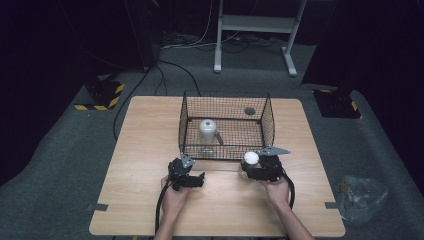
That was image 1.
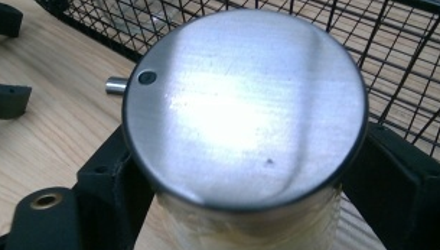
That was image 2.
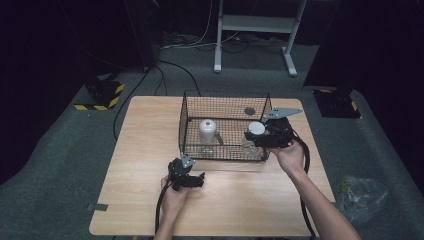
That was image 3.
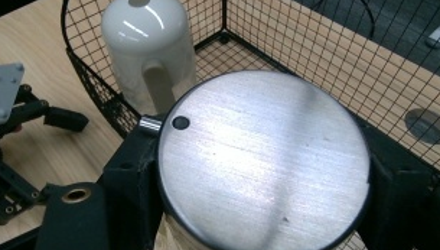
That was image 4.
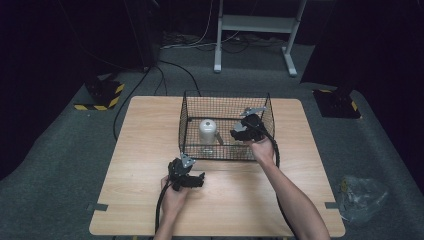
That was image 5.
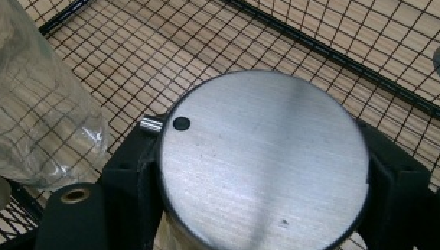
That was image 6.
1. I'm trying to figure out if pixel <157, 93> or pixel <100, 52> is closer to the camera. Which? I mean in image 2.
Pixel <157, 93>.
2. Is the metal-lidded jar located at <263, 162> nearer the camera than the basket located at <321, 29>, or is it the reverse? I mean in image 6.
The metal-lidded jar.
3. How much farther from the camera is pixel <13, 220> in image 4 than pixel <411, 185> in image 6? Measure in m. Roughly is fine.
0.23 m.
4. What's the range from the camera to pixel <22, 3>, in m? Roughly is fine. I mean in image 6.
Roughly 0.26 m.
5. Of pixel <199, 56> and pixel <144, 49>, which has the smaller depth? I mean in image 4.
Pixel <144, 49>.
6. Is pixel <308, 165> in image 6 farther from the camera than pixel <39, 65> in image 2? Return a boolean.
False
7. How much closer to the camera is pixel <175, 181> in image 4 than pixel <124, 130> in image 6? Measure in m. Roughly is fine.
0.14 m.
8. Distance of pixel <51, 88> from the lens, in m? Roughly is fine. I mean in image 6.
Roughly 0.13 m.
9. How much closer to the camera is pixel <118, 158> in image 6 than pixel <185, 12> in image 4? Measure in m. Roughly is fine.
0.14 m.
